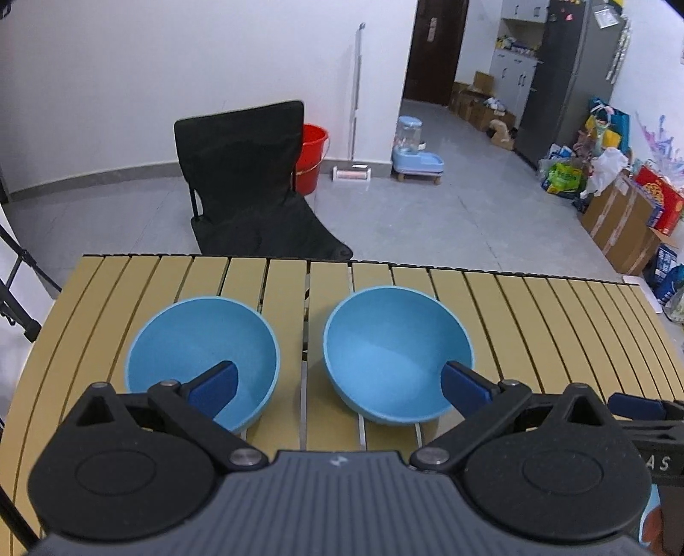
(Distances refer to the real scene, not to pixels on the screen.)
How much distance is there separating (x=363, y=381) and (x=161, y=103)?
5.650ft

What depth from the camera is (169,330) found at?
29.3 centimetres

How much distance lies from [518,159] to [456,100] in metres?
1.338

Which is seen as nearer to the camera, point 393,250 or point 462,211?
point 393,250

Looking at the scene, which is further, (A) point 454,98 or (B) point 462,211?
(A) point 454,98

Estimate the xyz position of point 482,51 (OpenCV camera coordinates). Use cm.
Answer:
(167.0, -283.1, 279.5)

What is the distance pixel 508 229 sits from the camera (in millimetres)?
1507

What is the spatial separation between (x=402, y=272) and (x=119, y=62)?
1.794 meters

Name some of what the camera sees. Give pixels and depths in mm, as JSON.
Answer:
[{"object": "glossy red plastic bucket", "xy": [312, 158], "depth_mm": 1332}, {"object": "black cloth chair", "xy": [252, 188], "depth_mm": 862}, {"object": "larger bowl", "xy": [396, 349], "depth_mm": 358}, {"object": "smaller bowl", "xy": [201, 355], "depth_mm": 320}]

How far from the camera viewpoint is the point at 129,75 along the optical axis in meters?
1.112

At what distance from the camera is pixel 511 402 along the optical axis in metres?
0.080

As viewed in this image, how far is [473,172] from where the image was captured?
6.404 feet

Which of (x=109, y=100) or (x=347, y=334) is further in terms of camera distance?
(x=109, y=100)

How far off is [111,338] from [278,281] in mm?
244

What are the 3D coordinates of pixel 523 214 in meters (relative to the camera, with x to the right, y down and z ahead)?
(1.062, -0.431, 1.641)

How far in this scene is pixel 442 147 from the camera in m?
2.190

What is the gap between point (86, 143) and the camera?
4.374 feet

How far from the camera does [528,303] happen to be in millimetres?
441
